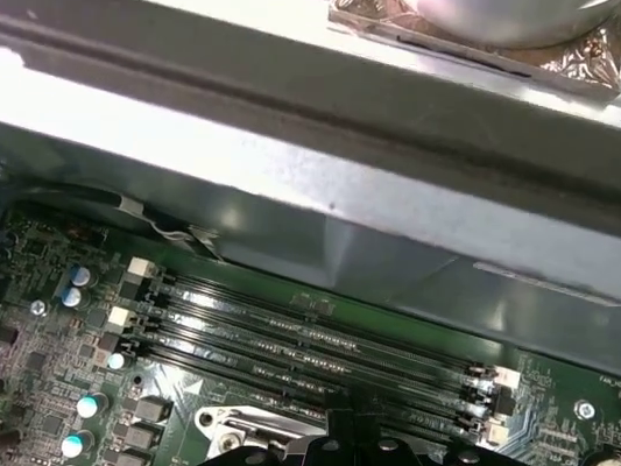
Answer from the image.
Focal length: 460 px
<question>What's the depth of the surface at (x=86, y=308) in this frame? In mm, please. A rough figure will do. Answer in JSON.</question>
<answer>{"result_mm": 198}</answer>
<question>Now find how far the surface at (x=86, y=308) is from the surface at (x=132, y=378). In mm, please. A rough figure will do. Answer in JSON.</question>
<answer>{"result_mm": 36}</answer>
<question>camera to the surface at (x=268, y=294) distance pls
In mm, please. A rough figure will do. Answer in JSON.</question>
<answer>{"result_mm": 197}</answer>
<question>What distance separates the surface at (x=114, y=447) from the camera? In mm, please. A rough figure will do. Answer in JSON.</question>
<answer>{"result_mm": 184}</answer>
<question>How far does the camera sit from the surface at (x=132, y=378)? In mm, please. A rough figure will do. Answer in JSON.</question>
<answer>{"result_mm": 191}</answer>
